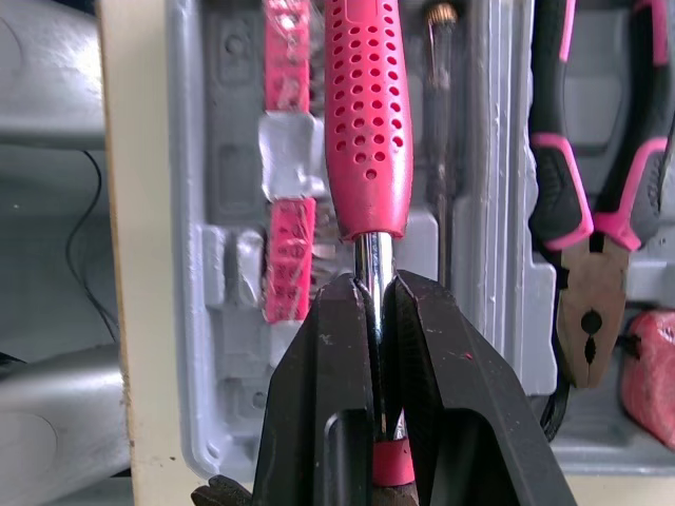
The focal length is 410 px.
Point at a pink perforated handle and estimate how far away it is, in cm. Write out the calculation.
Pixel: (369, 129)
Endpoints: (326, 120), (410, 120)
Apparent size = 410 − 326 = 84 px
Real size ≈ 2.1 cm
Distance = focal length × real size ÷ apparent size = 410 × 2.1 ÷ 84 = 10.2 cm
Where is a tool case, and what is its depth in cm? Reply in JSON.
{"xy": [228, 178], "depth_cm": 16.0}
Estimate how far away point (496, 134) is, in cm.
15.0
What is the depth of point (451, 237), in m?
0.160
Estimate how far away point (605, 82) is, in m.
0.159
